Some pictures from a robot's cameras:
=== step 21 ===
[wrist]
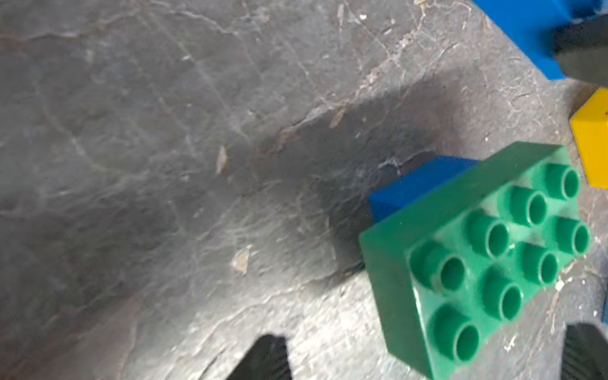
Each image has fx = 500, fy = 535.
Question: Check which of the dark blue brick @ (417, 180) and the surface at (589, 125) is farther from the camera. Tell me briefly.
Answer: The surface at (589, 125), by depth.

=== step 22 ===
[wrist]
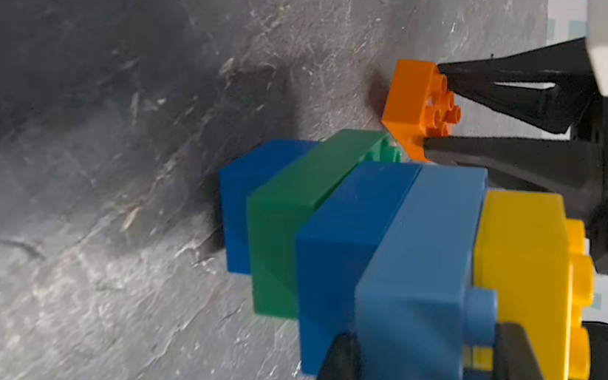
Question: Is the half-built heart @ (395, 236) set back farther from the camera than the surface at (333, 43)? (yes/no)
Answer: No.

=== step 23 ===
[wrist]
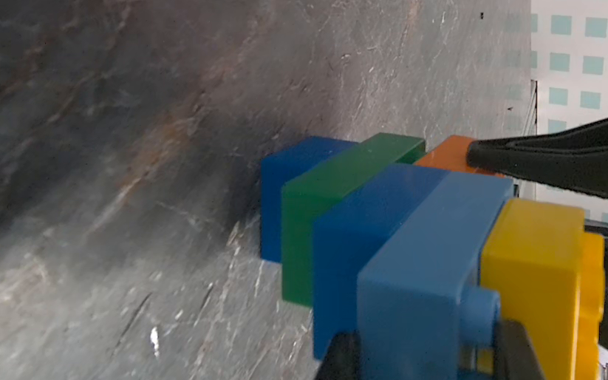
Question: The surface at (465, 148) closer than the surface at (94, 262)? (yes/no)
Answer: No.

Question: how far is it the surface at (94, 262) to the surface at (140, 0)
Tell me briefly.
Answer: 2.1 inches

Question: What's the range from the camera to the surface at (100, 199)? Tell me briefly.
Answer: 4.7 inches or so.

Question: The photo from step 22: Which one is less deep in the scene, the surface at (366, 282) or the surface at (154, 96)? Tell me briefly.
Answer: Looks like the surface at (366, 282).

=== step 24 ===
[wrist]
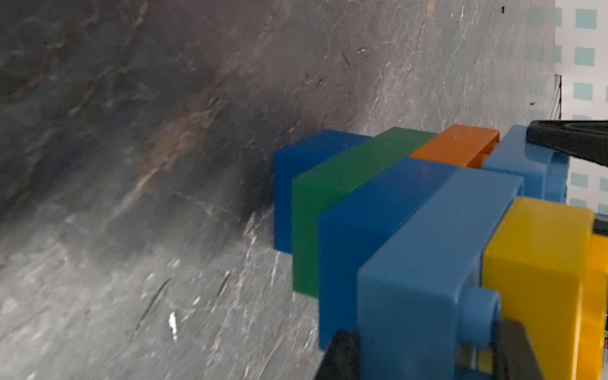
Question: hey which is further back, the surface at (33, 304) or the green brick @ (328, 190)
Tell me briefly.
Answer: My answer is the green brick @ (328, 190).

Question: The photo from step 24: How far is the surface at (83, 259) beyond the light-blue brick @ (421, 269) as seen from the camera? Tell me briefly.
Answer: That's about 1.2 inches.

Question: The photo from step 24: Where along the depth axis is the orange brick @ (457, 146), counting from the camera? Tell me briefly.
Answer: Estimated at 6.4 inches.

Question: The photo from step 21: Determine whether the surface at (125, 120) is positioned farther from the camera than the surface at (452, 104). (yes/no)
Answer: No.

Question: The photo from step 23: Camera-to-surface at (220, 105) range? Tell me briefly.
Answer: It's 5.6 inches away.

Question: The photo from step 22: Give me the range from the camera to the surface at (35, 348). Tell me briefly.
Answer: Depth: 5.2 inches.

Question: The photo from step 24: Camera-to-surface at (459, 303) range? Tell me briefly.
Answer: Close to 3.4 inches.

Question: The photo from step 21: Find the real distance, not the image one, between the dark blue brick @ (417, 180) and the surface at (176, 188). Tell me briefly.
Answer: Roughly 2.6 inches.

